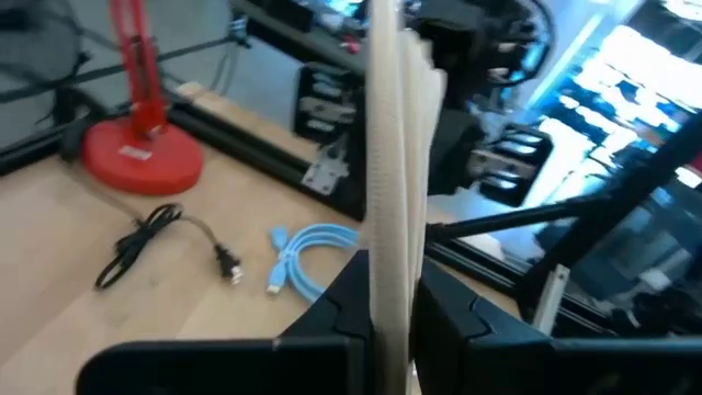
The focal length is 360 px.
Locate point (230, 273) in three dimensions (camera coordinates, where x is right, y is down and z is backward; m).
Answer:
(-0.144, 0.085, -0.415)

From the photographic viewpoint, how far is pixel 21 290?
314mm

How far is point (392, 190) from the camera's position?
65 millimetres

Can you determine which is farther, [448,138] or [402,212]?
[448,138]

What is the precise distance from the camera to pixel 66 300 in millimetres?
323

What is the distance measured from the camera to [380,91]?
2.67 inches

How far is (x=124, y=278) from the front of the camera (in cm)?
36.3

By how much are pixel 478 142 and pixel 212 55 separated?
132.01 inches

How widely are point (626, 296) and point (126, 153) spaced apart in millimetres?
911

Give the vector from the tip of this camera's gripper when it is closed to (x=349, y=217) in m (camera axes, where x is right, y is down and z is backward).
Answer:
(-0.018, 0.010, -0.505)

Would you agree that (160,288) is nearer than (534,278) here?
Yes

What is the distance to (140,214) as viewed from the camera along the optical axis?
43.1 cm

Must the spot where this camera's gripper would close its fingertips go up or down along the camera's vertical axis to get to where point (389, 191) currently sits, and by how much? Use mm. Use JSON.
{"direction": "up", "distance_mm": 21}

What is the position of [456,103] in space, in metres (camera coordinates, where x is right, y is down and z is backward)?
(0.074, -0.069, -0.253)

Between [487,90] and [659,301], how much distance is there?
2.144 ft

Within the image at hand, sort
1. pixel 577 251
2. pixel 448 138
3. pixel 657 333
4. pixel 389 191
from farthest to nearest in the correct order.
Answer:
pixel 657 333 → pixel 577 251 → pixel 448 138 → pixel 389 191

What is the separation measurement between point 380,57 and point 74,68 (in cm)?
244.3

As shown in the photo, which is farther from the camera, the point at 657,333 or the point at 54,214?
the point at 657,333

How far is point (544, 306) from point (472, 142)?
474 millimetres

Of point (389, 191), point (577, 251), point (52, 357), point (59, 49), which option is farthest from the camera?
point (59, 49)

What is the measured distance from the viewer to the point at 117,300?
0.34m

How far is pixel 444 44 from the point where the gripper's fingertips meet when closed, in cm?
18.3

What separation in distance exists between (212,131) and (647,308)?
86.1cm

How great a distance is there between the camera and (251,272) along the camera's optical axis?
1.434ft

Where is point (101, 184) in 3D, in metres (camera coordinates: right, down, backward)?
(-0.314, -0.020, -0.438)

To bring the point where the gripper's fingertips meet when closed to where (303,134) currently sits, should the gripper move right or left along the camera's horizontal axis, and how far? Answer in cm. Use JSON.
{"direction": "left", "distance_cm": 5.0}

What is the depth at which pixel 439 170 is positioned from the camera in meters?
0.24
